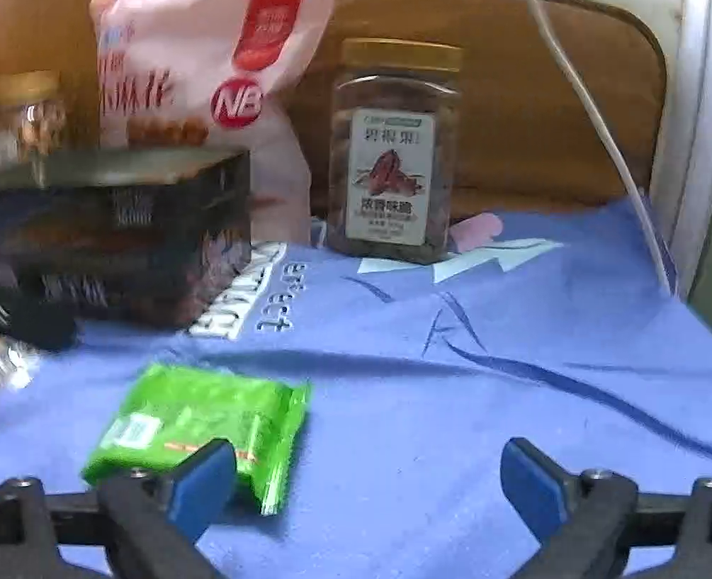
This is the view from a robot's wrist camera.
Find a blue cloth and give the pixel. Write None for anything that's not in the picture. (486, 363)
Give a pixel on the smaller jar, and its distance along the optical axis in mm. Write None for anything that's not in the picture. (20, 122), 395 mm
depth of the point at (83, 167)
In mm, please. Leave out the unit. 320
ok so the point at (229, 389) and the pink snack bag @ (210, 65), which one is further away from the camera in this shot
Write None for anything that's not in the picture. pink snack bag @ (210, 65)
